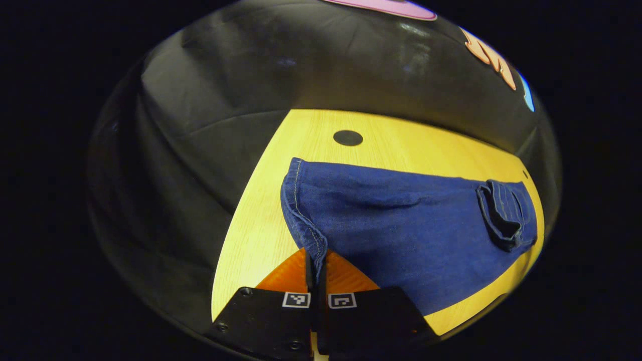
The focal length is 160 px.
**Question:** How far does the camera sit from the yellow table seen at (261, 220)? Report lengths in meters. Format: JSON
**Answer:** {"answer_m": 0.176}

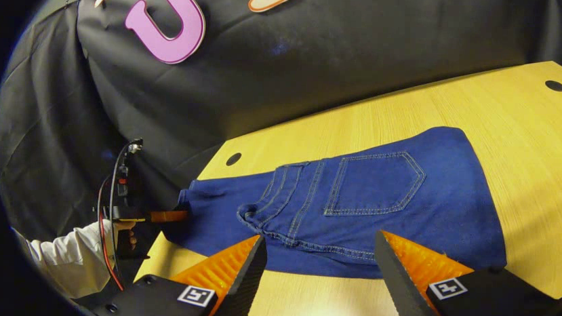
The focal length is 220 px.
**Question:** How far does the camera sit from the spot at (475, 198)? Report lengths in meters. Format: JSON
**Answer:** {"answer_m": 0.159}

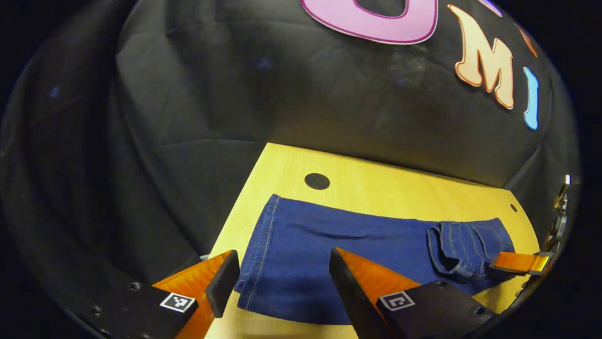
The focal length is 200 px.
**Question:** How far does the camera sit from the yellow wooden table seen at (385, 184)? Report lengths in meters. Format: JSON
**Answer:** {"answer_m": 0.307}

